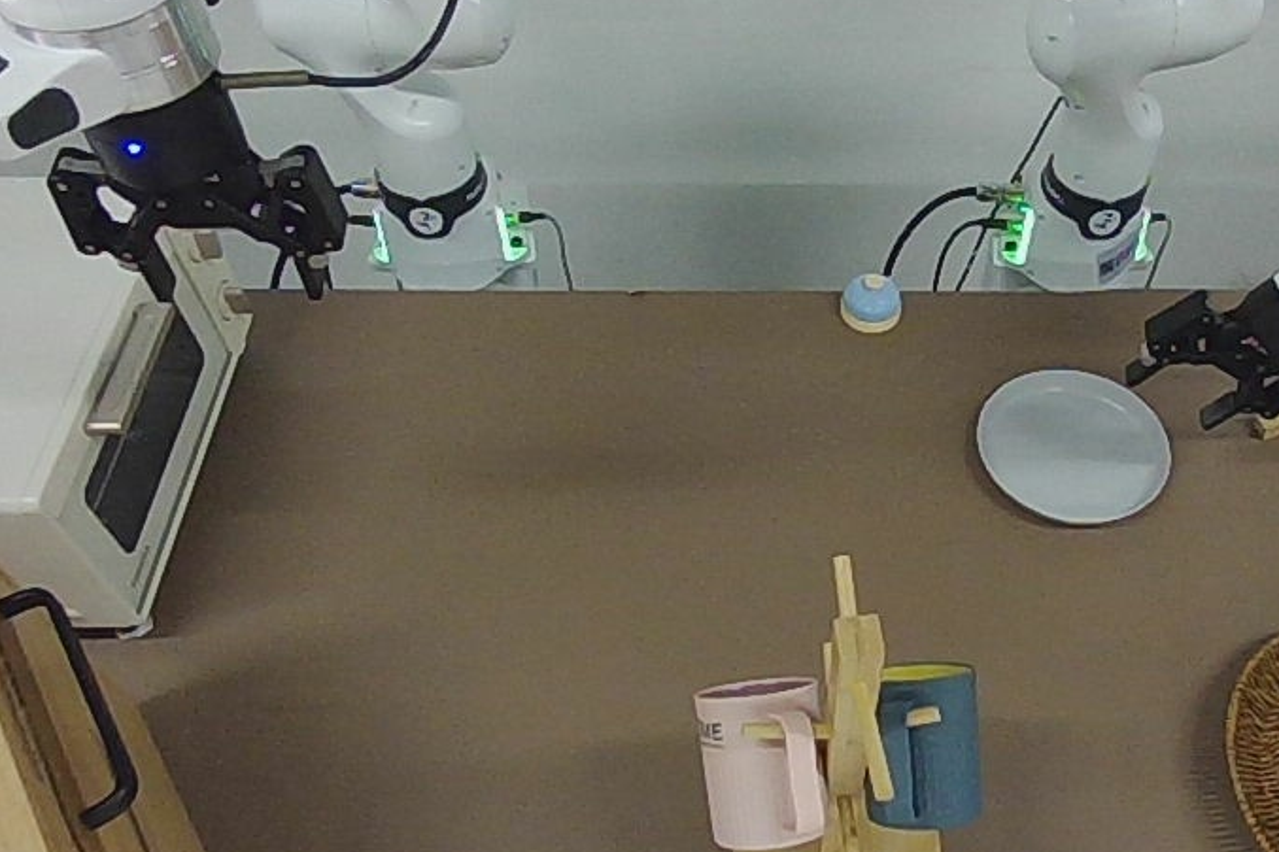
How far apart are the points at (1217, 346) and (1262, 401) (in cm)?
9.5
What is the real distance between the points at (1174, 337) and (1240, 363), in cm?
6.9
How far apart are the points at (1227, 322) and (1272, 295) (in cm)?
4.3
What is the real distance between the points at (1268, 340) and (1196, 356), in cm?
6.0
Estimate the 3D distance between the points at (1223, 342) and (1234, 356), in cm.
1.4
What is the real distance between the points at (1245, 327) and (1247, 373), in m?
0.054
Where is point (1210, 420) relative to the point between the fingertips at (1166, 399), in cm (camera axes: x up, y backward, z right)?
-1.8, -0.7, 4.1
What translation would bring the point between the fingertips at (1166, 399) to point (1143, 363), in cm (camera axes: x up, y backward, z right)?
2.7, 4.4, -3.4
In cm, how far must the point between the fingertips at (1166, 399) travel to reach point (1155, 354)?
7.2
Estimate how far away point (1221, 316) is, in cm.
94.3
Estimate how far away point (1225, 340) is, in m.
0.951
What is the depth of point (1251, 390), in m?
0.987
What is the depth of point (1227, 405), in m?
1.030
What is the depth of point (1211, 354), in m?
0.958
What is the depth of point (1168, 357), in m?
0.973
